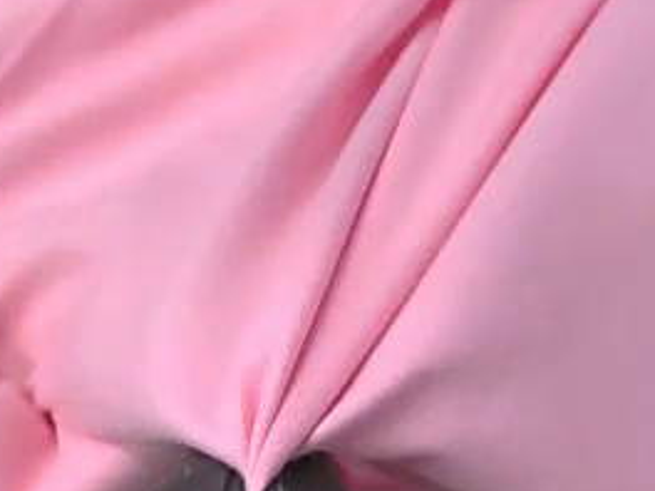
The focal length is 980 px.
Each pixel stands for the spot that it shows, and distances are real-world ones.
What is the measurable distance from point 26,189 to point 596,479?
12.0cm

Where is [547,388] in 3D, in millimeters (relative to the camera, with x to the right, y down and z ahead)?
(33, 22, 148)

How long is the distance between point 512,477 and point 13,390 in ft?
0.294

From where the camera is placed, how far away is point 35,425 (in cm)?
17.0

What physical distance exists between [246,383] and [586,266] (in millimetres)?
58

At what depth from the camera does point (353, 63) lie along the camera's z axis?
17.6cm

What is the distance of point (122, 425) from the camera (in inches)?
6.14

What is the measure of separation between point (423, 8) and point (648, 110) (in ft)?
0.145

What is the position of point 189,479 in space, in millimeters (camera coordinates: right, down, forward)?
(-15, 26, 105)

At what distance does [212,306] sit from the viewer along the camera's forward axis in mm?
154

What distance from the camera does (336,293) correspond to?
15.0 centimetres

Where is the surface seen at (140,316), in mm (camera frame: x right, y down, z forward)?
(-31, 12, 162)

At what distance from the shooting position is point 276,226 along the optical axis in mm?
162

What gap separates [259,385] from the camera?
13.8cm

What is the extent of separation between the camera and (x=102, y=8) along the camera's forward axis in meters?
0.200

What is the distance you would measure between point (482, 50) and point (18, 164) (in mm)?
93

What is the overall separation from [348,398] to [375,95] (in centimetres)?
6.0

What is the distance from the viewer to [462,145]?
164 mm

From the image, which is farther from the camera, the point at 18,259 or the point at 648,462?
the point at 18,259

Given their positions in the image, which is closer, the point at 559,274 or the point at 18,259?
the point at 559,274

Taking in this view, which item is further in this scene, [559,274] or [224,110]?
[224,110]
